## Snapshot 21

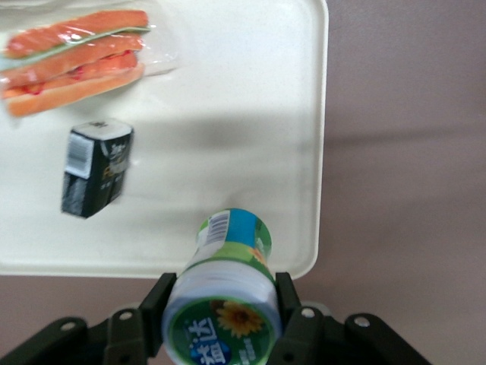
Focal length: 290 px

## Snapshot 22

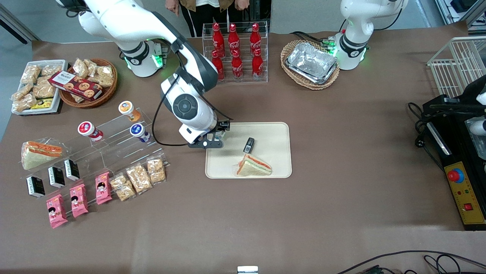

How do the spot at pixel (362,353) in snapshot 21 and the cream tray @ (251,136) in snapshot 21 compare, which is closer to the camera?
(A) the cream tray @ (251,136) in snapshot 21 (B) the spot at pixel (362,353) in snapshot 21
B
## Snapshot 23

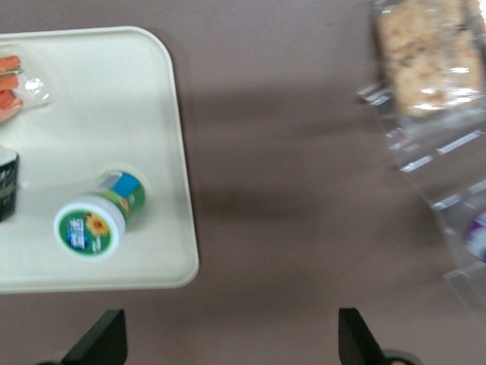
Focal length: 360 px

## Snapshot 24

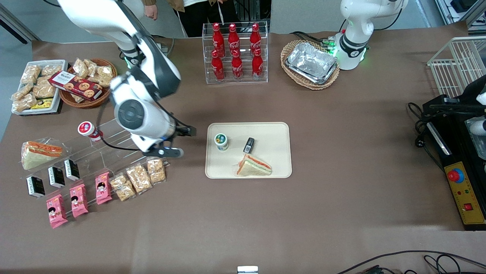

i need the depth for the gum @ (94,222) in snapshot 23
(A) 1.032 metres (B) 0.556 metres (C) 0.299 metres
C
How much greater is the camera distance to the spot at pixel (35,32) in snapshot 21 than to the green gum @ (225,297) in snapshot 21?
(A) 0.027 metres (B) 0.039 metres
B
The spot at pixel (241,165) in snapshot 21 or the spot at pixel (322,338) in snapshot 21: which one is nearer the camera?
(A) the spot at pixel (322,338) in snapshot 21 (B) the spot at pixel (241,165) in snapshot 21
A
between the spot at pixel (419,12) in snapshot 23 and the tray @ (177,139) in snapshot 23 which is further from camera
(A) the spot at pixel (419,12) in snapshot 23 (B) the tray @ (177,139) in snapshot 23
B
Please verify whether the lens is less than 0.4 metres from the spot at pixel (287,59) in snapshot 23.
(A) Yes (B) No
A
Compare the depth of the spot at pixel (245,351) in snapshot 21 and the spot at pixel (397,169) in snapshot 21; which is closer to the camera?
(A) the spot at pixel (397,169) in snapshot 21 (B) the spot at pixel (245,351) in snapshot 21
B
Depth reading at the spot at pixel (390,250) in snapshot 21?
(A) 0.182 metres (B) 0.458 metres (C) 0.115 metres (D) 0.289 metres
D
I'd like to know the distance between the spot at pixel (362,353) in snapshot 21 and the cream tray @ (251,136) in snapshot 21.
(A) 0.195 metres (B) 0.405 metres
A
